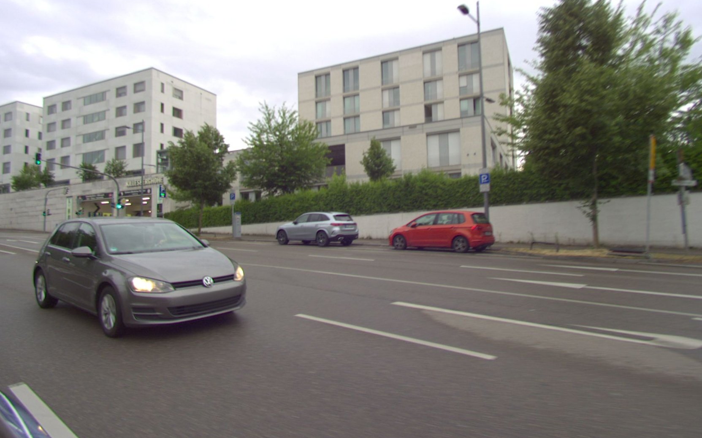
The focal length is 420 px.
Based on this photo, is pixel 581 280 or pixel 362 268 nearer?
pixel 581 280

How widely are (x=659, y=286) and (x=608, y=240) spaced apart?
455 inches

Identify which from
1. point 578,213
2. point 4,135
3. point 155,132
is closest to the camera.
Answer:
point 578,213

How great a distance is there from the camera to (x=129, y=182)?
5287cm

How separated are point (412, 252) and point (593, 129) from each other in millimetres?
7350

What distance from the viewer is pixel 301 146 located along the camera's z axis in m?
32.7

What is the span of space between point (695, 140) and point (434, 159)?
21.1 metres

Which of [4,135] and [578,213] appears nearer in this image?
[578,213]

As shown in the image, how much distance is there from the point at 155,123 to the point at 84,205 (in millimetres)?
14737

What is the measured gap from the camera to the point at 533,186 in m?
20.2

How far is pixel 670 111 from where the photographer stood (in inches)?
493

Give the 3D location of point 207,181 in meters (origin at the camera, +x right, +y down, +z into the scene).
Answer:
(-9.57, -2.42, 28.19)

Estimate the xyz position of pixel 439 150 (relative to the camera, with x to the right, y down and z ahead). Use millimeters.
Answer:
(7723, -5815, 36412)

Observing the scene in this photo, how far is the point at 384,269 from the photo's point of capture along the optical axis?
36.5ft

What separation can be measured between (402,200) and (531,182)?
7232mm

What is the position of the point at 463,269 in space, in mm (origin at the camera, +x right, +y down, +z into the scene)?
(2909, 1267, 10876)

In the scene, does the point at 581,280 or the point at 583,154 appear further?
the point at 583,154

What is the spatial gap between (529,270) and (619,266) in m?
2.63

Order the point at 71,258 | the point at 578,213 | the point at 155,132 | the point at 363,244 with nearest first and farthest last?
the point at 71,258 < the point at 578,213 < the point at 363,244 < the point at 155,132

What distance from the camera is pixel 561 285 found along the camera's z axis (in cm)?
823

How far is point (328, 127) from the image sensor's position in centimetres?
6874

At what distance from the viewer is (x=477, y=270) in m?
10.7

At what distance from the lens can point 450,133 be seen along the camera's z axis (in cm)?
3611
